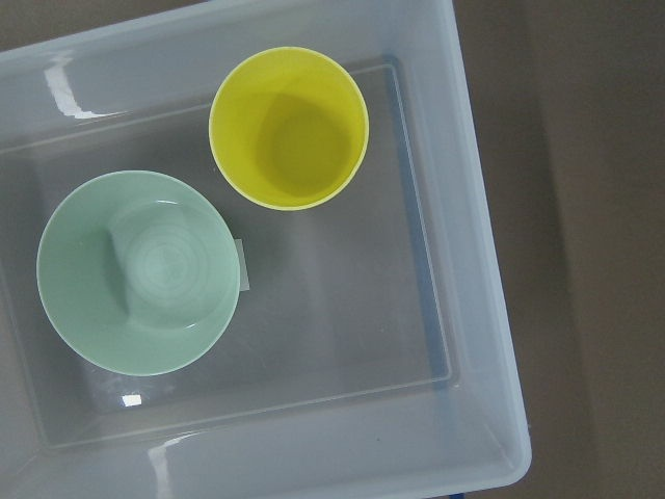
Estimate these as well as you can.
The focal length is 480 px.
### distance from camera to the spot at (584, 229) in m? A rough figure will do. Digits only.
0.32

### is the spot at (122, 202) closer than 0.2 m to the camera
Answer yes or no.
no

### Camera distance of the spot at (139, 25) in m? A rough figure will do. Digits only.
0.22

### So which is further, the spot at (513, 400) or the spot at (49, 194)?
spot at (49, 194)

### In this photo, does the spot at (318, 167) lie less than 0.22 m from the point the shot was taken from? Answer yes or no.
no

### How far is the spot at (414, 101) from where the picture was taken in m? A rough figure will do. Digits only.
0.30

